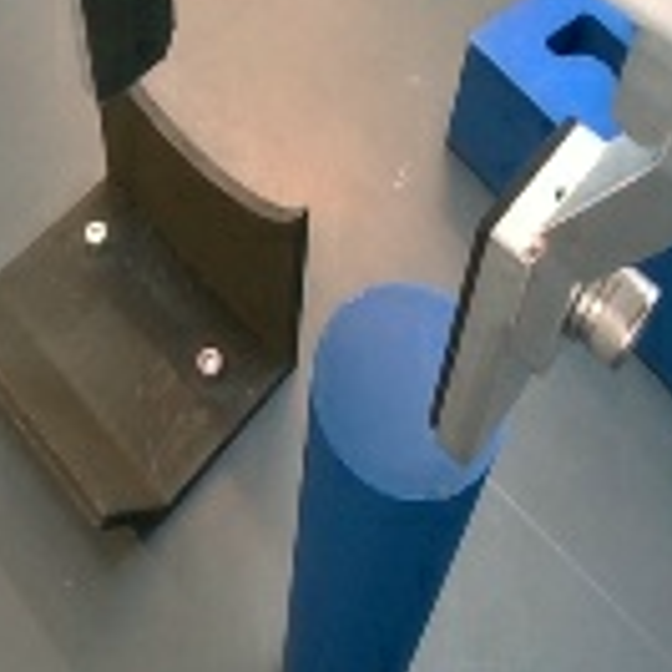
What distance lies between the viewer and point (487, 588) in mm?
307

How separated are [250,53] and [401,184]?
0.105 meters

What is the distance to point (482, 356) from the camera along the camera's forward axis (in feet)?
0.436

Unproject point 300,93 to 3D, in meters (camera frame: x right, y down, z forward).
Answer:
(-0.019, -0.096, 0.420)

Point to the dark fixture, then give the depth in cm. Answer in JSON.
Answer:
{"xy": [118, 351], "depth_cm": 32.9}

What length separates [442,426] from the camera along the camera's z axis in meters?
0.148

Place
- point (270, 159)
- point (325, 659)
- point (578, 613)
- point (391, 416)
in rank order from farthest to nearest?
point (270, 159)
point (578, 613)
point (325, 659)
point (391, 416)

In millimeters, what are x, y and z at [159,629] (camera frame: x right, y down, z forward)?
(-66, 82, 286)

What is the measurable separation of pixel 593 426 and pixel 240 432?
0.149 m

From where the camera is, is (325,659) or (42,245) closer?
(325,659)

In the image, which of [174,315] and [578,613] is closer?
[578,613]

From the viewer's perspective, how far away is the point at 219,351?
334mm

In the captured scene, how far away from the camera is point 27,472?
307mm

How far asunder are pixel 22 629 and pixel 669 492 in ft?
0.847

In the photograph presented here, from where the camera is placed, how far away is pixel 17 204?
0.368 m

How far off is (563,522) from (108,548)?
18.0 centimetres

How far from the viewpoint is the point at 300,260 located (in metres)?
0.302

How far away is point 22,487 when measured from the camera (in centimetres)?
30.4
